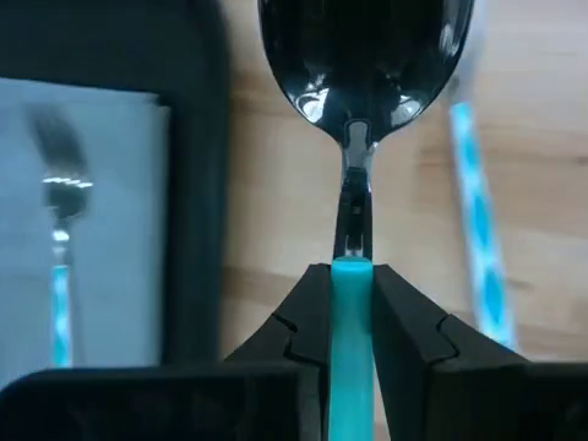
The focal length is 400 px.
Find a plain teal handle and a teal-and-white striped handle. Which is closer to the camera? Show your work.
Plain teal handle: pixel (350, 404), depth ~ 9.6 cm
Teal-and-white striped handle: pixel (486, 270), depth ~ 17.6 cm
Compare the depths: 9.6 < 17.6
Closer: plain teal handle
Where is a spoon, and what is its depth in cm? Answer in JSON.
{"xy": [364, 54], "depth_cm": 10.9}
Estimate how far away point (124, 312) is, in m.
0.238
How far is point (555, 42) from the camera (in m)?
0.161
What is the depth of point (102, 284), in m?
0.241
